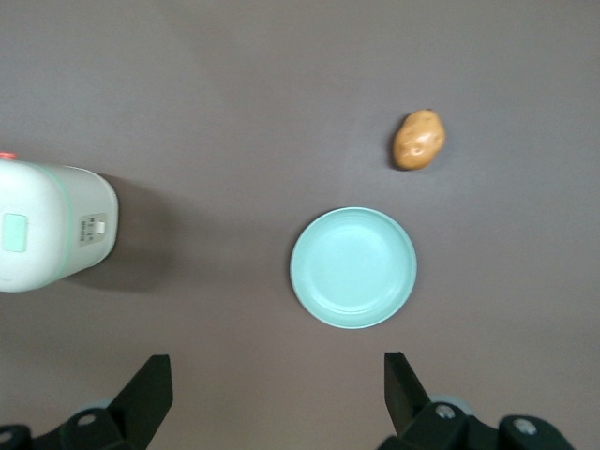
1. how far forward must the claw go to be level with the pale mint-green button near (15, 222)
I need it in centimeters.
26.5
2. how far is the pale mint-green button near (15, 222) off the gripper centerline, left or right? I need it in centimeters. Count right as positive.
-32.8
